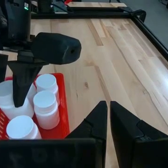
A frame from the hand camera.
[INFO] range to the basket at column 60, row 123: 30 centimeters
[INFO] the spot at column 136, row 89 depth value: 38 centimeters
[INFO] the spot at column 100, row 73 distance from the basket at column 60, row 123: 18 centimeters
[INFO] the spot at column 5, row 79 camera distance: 30 centimeters
[INFO] the spot at column 46, row 82 distance to camera: 28 centimeters
[INFO] the spot at column 164, row 23 observed depth: 266 centimeters
[INFO] the spot at column 85, row 61 farther than the spot at column 30, row 112 by: 17 centimeters
